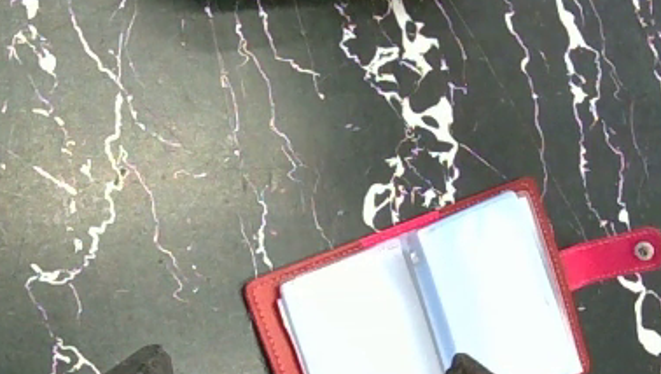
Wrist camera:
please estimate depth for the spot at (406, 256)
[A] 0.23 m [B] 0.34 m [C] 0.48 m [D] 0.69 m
[B]
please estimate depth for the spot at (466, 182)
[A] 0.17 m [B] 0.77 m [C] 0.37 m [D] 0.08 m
[C]
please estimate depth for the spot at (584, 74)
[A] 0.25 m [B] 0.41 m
[B]
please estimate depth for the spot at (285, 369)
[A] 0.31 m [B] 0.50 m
[A]
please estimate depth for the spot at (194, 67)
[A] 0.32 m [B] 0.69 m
[A]
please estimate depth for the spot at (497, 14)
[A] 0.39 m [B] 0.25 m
[A]
